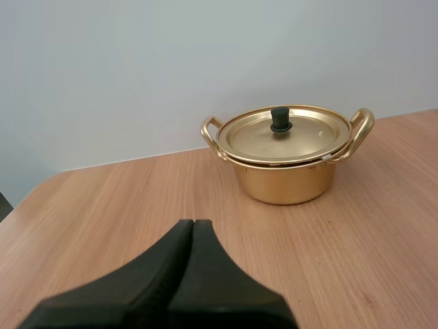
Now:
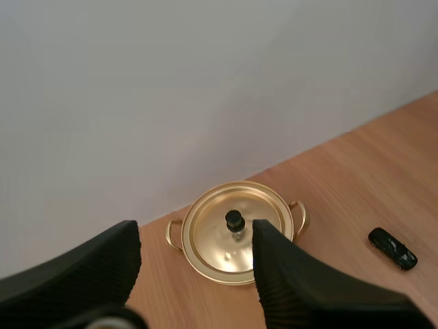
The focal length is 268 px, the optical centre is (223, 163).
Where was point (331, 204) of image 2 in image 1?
[405, 157]
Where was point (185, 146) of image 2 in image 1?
[247, 61]
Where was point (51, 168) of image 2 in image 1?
[123, 43]
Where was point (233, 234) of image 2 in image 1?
[275, 133]
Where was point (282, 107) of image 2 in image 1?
[359, 45]
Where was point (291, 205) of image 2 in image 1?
[353, 121]
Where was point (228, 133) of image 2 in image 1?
[294, 61]
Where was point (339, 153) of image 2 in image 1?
[424, 122]
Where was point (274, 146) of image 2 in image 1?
[342, 97]
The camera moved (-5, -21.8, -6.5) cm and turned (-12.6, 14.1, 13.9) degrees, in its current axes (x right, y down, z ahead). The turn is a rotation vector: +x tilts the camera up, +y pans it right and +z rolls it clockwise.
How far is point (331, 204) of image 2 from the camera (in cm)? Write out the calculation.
In image 1: (405, 157)
Lens distortion: small
Without the rotation = (405, 157) rotated by (12.6, -14.1, -13.9) degrees = (314, 68)
Parallax in y = 68 - 204 = -136 px
Pixels from centre = 68 - 163 = -95 px
Depth = (focal length * move down - pixels from centre * move ahead) / parallax = (268 * (-21.8) - (-95) * (-6.5)) / (-136) = (-5842.4 - 617.5) / (-136) = -6459.9 / (-136) = 47.5 cm
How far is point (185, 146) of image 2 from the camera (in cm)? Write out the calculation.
In image 1: (247, 61)
Lens distortion: small
Without the rotation = (247, 61) rotated by (12.6, -14.1, -13.9) degrees = (143, -12)
Parallax in y = -12 - 146 = -158 px
Pixels from centre = -12 - 163 = -175 px
Depth = (focal length * move down - pixels from centre * move ahead) / parallax = (268 * (-21.8) - (-175) * (-6.5)) / (-158) = (-5842.4 - 1137.5) / (-158) = -6979.9 / (-158) = 44.2 cm
